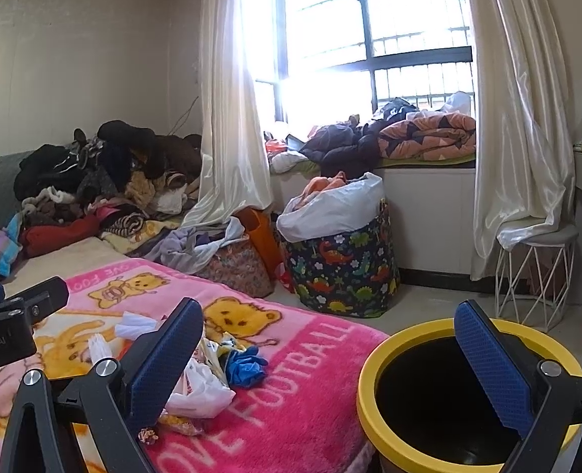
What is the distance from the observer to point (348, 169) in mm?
1550

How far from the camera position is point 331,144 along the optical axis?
1.71 m

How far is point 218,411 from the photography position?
0.956 ft

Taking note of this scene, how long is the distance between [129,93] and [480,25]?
2.65 metres

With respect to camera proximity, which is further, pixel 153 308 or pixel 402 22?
pixel 402 22

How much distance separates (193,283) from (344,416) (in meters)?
0.50

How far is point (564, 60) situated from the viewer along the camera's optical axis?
0.78m

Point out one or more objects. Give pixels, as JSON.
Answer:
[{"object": "yellow-rimmed black bin", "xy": [432, 450]}]

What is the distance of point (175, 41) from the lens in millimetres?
2407

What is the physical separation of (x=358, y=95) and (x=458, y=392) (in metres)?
2.33

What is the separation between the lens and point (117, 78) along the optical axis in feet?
6.99

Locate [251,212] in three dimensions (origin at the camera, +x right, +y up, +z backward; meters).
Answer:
(-0.243, 0.144, -1.855)

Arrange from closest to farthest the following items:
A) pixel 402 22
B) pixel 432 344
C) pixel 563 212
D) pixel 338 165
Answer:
pixel 432 344 < pixel 563 212 < pixel 338 165 < pixel 402 22

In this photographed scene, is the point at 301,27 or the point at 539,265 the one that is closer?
the point at 539,265

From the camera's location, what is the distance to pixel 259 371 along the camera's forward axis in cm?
36.0

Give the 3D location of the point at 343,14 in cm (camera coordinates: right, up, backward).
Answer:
(38.5, 186.9, -209.1)

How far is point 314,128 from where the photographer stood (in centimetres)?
228.1

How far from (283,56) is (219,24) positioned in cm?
98.8
